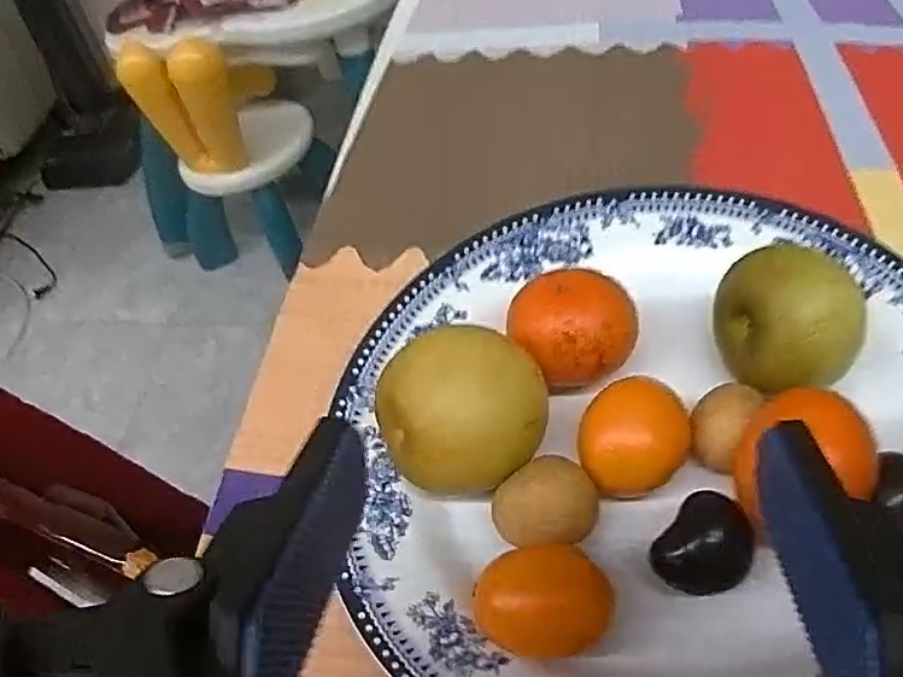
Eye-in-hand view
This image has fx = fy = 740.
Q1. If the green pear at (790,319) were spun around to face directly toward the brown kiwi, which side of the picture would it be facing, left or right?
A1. left

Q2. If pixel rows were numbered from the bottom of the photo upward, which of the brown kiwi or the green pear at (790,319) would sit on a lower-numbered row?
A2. the brown kiwi

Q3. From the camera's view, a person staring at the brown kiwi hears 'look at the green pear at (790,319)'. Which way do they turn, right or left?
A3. right

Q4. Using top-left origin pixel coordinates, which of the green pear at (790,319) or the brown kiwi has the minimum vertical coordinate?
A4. the green pear

